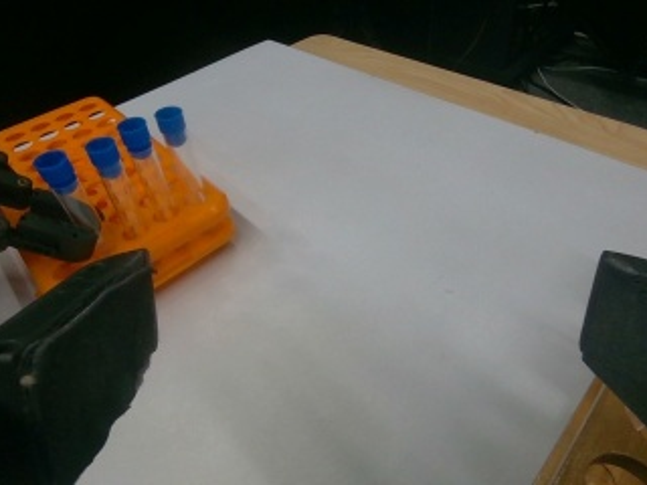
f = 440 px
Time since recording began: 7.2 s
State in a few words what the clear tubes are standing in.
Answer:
An orange plastic holder
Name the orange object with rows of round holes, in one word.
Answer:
Rack
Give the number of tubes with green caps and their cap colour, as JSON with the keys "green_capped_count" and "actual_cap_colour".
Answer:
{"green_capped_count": 0, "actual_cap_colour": "blue"}
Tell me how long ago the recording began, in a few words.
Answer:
7.2 seconds ago
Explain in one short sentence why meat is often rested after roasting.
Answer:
Resting helps the meat hold on to its juices when it is cut.
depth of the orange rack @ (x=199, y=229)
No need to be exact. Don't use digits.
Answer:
Twenty-nine centimetres
